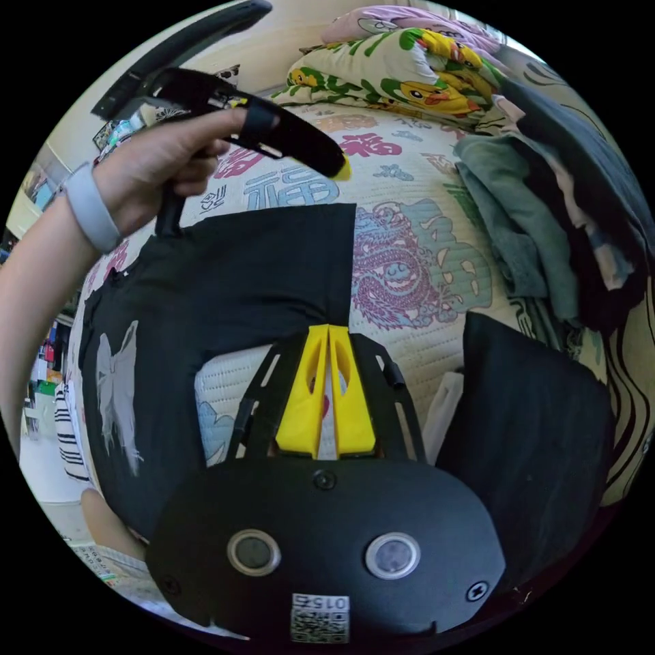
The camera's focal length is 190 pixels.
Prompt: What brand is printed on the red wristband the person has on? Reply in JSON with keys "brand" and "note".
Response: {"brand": null, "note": "The wristband is pale grey or whitish, not red, and no brand can be read on it."}

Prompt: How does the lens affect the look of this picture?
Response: It is a round fisheye view with black corners and curved, distorted edges.

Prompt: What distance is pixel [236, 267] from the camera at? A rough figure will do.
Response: 25 cm

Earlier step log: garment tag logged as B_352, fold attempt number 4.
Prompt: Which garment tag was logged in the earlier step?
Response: B_352

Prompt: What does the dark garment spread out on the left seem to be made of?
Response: Soft woven or knit fabric

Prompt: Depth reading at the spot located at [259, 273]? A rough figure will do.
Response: 24 cm

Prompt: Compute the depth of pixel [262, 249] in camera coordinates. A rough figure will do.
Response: 25 cm

